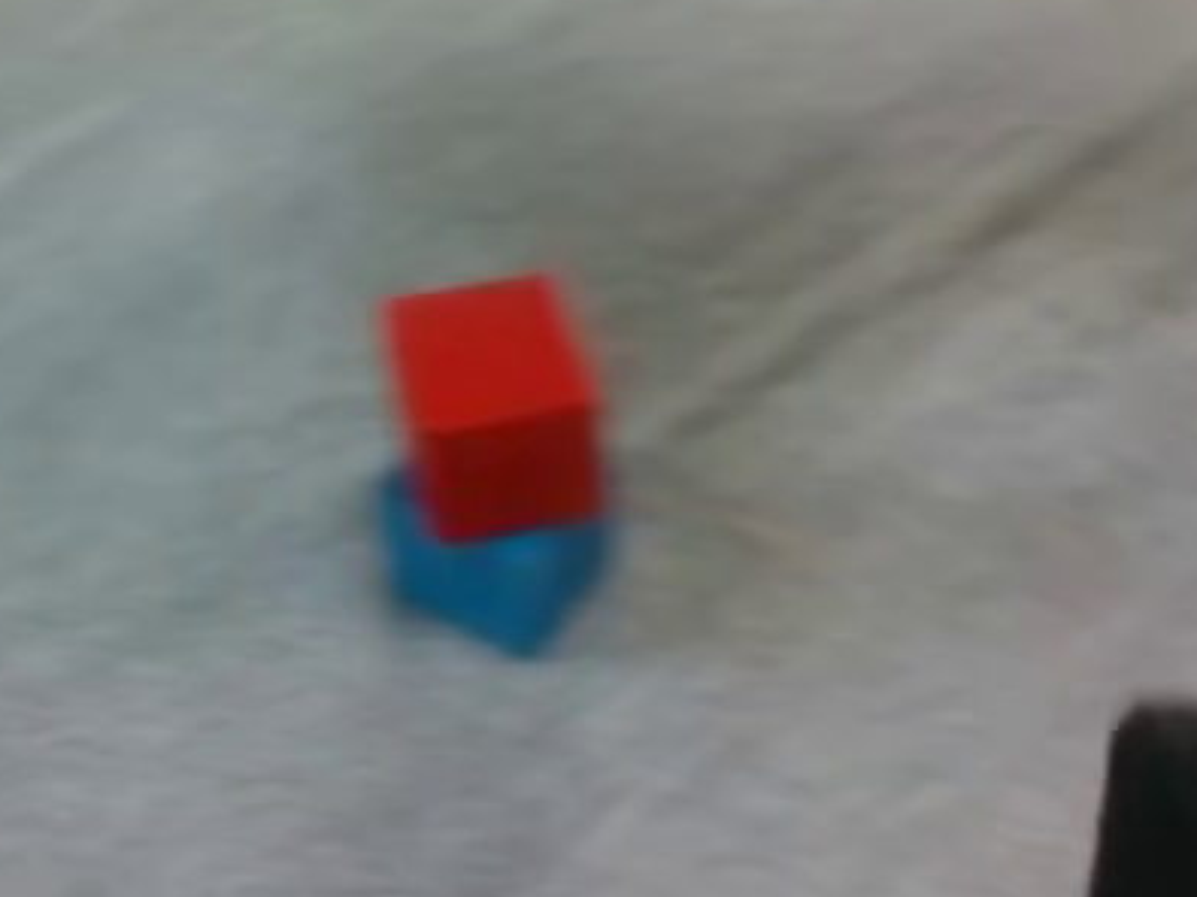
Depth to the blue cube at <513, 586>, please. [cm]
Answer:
39.3 cm.
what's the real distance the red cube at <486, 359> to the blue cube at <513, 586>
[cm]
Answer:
5.1 cm.
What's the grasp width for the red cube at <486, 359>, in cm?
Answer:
3.9 cm.
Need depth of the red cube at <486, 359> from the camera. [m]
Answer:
0.378 m.
